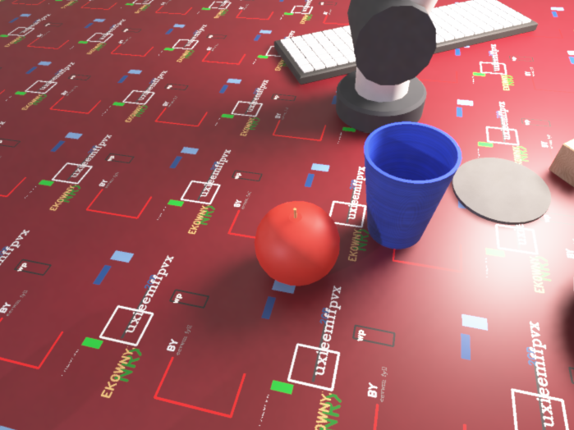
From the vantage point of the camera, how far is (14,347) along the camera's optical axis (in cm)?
35.5

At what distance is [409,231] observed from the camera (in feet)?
1.221

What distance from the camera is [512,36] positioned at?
68.1 cm

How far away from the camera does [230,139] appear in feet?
1.760

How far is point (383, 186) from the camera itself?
33.5 cm

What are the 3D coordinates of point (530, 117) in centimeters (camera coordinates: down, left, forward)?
(-13.0, -32.5, 52.9)

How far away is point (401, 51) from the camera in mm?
447

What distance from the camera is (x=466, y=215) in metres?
0.423

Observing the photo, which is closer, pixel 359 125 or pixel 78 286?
pixel 78 286

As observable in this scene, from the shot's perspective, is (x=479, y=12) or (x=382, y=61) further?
(x=479, y=12)

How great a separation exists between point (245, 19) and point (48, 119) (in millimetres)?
405

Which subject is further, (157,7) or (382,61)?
(157,7)

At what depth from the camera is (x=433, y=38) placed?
1.429 ft

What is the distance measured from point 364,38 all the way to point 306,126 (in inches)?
5.53

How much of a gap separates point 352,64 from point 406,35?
0.192 meters

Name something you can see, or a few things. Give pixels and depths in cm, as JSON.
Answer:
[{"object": "cup", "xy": [402, 198], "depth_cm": 33.4}, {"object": "coaster", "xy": [501, 191], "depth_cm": 43.7}]

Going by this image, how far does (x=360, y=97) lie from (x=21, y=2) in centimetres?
83.1

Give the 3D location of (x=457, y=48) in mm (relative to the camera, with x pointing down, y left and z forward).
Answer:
(-276, -283, 661)
